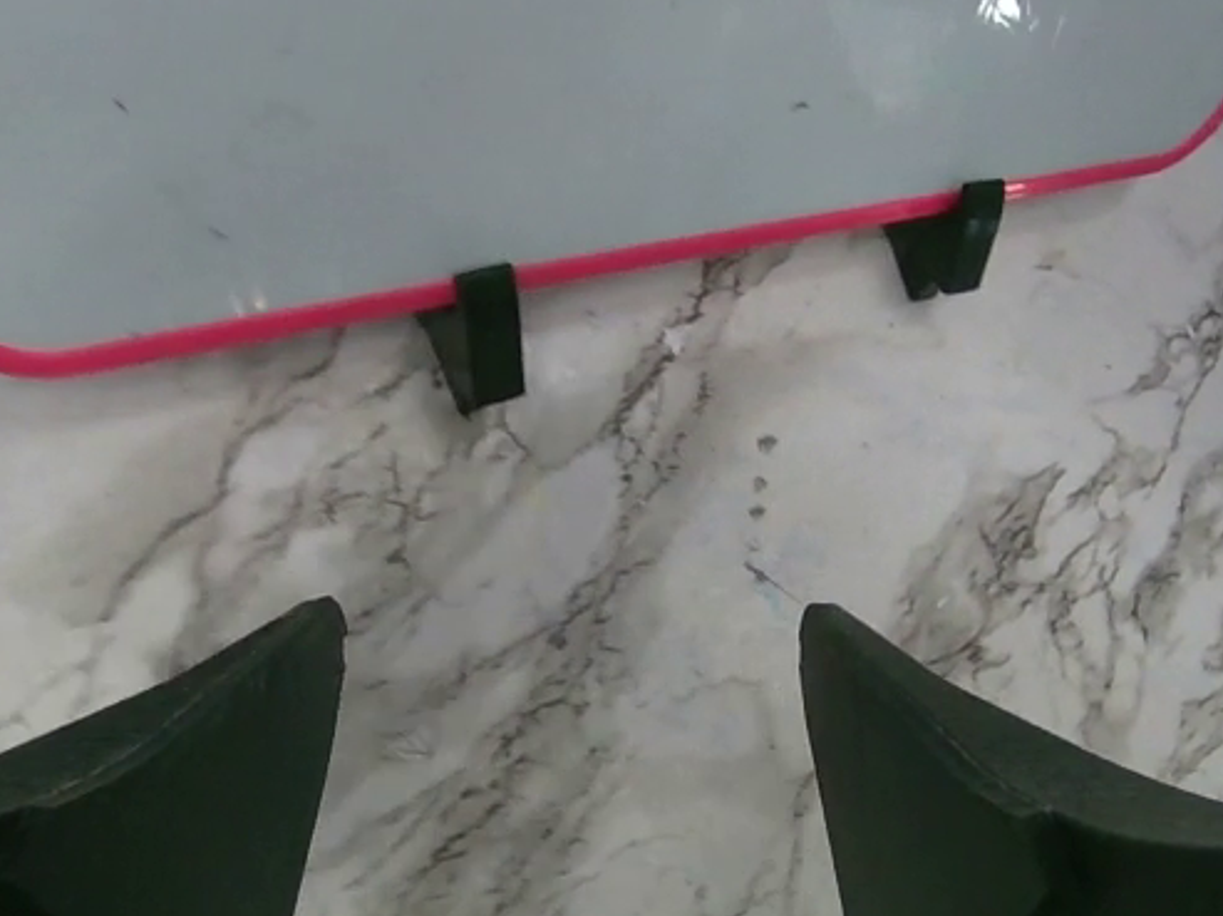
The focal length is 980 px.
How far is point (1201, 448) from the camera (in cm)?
32.0
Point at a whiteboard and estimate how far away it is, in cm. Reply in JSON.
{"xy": [122, 117], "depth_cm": 16.3}
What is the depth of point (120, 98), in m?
0.160
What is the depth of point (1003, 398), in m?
0.294
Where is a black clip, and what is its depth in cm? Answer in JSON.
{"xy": [943, 249], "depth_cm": 26.9}
